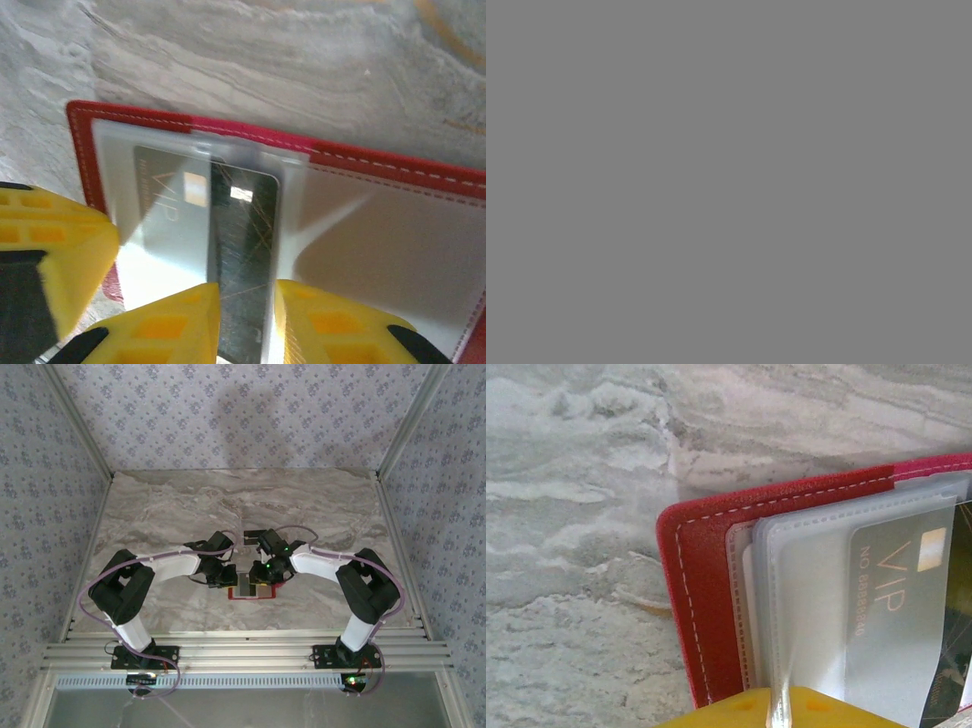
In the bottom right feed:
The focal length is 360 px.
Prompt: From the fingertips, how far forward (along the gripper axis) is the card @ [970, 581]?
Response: Roughly 2.9 cm.

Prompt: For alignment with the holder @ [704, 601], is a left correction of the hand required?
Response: Yes.

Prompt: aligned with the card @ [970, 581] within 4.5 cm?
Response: No.

